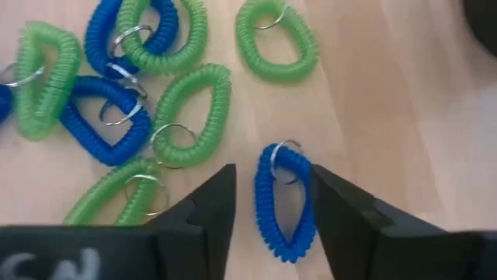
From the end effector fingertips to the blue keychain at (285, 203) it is 3.8 centimetres.
